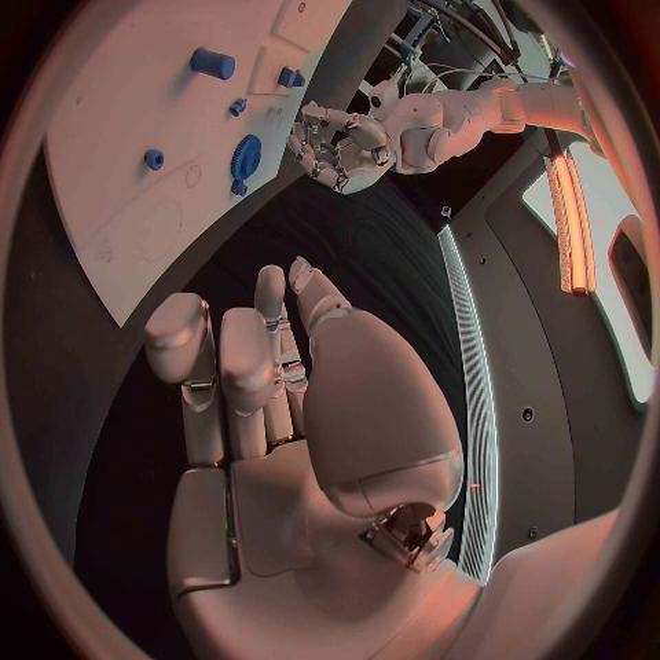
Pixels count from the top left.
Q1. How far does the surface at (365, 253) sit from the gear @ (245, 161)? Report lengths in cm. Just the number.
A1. 101.5

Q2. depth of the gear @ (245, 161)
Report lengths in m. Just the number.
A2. 0.210

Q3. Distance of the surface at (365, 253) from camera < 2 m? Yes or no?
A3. yes

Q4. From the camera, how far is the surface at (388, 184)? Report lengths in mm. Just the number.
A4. 2245

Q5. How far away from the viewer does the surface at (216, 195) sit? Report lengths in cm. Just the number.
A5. 21.6

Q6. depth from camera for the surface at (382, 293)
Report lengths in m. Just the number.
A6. 1.055

